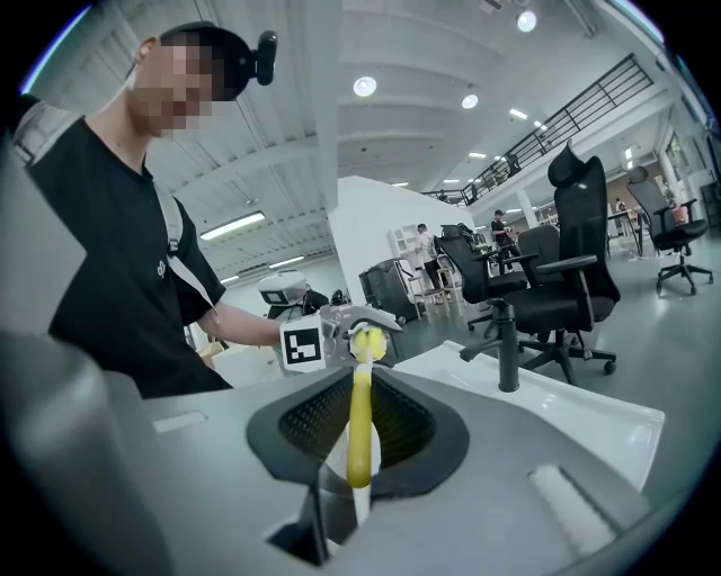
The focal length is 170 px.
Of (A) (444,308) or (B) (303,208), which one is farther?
(B) (303,208)

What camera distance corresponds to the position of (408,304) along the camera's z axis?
8.635 feet

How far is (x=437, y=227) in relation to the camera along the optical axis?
4110 millimetres

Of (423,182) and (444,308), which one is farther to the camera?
(423,182)

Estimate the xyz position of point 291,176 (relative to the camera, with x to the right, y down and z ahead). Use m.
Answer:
(-1.048, -1.583, 2.094)

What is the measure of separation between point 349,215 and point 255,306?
11.240ft

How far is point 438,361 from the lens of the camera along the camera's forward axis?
47.9 cm

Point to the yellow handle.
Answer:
(361, 422)

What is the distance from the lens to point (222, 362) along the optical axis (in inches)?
93.36

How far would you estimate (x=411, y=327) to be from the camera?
2.33m

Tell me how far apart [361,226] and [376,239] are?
44.8cm

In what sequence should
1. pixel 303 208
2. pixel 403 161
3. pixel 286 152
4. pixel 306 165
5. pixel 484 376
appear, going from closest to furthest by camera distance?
pixel 484 376 < pixel 286 152 < pixel 306 165 < pixel 303 208 < pixel 403 161

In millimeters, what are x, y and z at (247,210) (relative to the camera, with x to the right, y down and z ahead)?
(-2037, -1308, 2490)

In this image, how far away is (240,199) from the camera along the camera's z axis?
2155 millimetres

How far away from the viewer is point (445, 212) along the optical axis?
14.042 ft

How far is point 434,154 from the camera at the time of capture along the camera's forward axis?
5.75 m

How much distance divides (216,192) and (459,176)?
26.426 ft

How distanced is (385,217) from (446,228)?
8.466 ft
